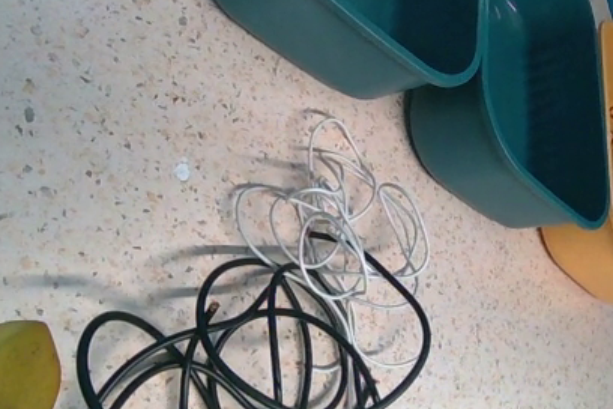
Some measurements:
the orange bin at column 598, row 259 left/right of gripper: right
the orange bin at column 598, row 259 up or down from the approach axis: down
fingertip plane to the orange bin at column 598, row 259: 28 cm
